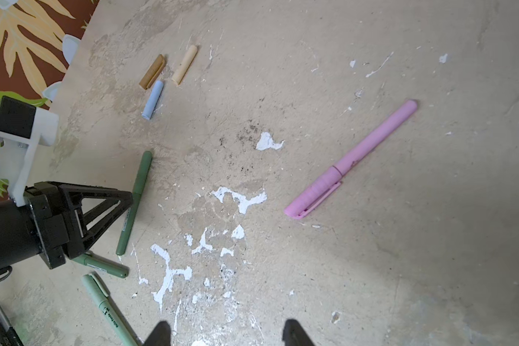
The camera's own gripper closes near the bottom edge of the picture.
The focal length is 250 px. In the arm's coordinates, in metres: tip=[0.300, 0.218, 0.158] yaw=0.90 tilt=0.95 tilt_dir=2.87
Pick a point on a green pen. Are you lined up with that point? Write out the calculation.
Green pen: pixel (146, 159)
Going straight down, the gripper lands at: (304, 314)
Error right in the image ≈ -0.190 m
Error up in the image ≈ 0.183 m
Image right, in the arm's axes = (cos(yaw), sin(yaw)) = (cos(0.90), sin(0.90)) = (0.622, 0.783)
Image up, in the arm's axes = (-sin(yaw), cos(yaw)) = (-0.783, 0.622)
Move = error right × image right + error up × image up = -0.190 × (0.622, 0.783) + 0.183 × (-0.783, 0.622) = (-0.261, -0.035) m
Goal = tip + move = (0.300, 0.218) + (-0.261, -0.035) = (0.039, 0.183) m
Length of the move = √((-0.261)² + (-0.035)²) = 0.263 m
Lined up (within 0.02 m)? 0.263 ≥ 0.02, so no
